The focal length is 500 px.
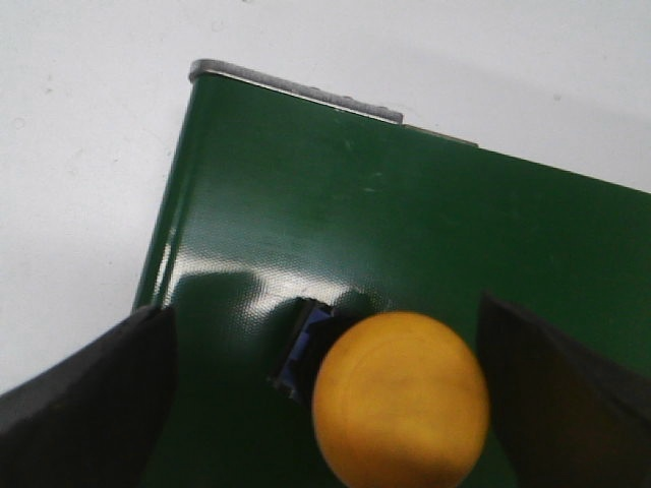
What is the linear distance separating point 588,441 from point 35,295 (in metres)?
0.222

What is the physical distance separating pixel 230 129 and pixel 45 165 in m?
0.108

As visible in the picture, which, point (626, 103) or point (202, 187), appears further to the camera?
point (626, 103)

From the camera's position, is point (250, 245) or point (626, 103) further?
point (626, 103)

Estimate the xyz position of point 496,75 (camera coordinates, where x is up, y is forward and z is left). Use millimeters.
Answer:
(81, 280, -95)

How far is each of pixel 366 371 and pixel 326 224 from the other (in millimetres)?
80

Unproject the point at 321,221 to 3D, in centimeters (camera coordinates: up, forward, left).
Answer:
(0.0, 18.1, 0.2)

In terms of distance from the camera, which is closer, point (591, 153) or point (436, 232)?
point (436, 232)

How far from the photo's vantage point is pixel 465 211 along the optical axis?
0.192 m

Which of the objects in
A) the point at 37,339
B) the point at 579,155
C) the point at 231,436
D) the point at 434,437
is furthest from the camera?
the point at 579,155

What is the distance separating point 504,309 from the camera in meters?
0.107

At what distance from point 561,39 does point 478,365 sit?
0.249 m

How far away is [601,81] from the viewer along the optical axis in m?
0.294

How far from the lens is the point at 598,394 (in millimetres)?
76

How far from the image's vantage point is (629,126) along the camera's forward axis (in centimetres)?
29.2

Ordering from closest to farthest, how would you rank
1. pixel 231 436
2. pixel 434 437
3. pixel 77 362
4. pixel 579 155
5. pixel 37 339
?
1. pixel 77 362
2. pixel 434 437
3. pixel 231 436
4. pixel 37 339
5. pixel 579 155

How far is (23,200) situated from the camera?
226 mm

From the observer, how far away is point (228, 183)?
17.6cm

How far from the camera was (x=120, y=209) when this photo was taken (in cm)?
23.3

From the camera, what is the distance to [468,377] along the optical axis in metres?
0.112

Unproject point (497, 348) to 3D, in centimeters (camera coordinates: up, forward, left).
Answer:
(-2.8, 11.0, -3.7)

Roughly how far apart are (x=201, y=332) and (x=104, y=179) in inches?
4.21

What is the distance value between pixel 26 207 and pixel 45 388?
0.182 meters
